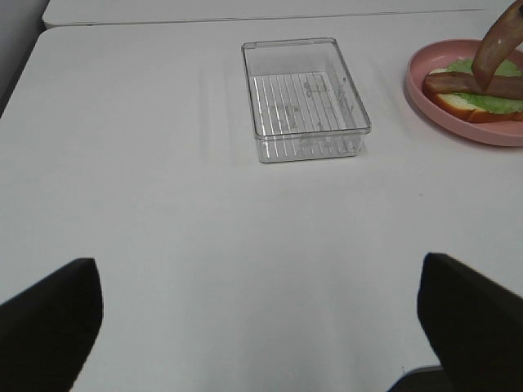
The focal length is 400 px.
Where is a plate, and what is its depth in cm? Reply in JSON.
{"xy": [436, 55], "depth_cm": 59.8}
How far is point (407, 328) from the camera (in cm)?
35.4
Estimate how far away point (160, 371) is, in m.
0.330
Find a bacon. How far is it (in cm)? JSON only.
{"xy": [503, 36], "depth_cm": 46.9}
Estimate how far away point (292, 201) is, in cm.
44.4
